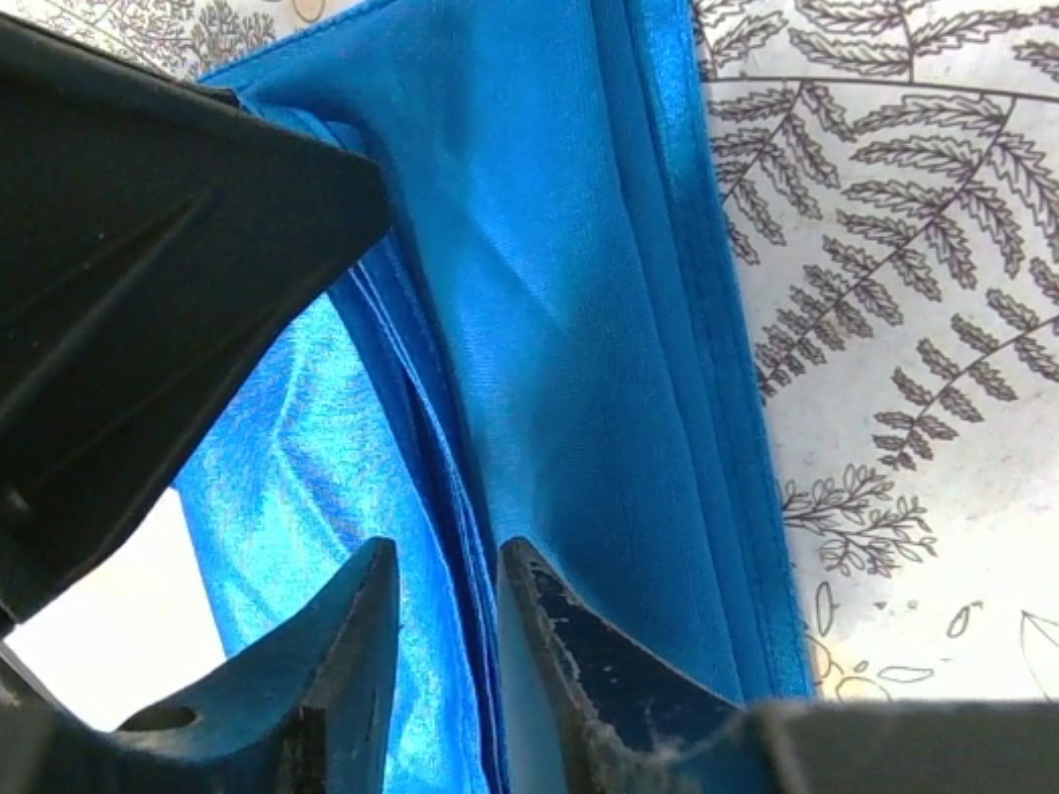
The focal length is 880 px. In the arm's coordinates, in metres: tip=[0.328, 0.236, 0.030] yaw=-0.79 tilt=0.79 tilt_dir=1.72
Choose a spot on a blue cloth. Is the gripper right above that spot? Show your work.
Blue cloth: at (504, 394)
Going straight down, the gripper lands at: (505, 514)
Offset right in the picture ≈ -0.001 m
Offset up in the picture ≈ 0.023 m
Picture right, in the arm's axes = (cos(yaw), sin(yaw)) = (cos(-0.79), sin(-0.79)) = (0.704, -0.710)
Picture up, in the arm's axes = (-sin(yaw), cos(yaw)) = (0.710, 0.704)
Move = offset right × picture right + offset up × picture up = -0.001 × (0.704, -0.710) + 0.023 × (0.710, 0.704) = (0.016, 0.017) m
Goal = tip + move = (0.328, 0.236) + (0.016, 0.017) = (0.344, 0.253) m
Distance to move = √(0.016² + 0.017²) = 0.023 m
Lined up (within 0.02 m)? 0.023 ≥ 0.02, so no
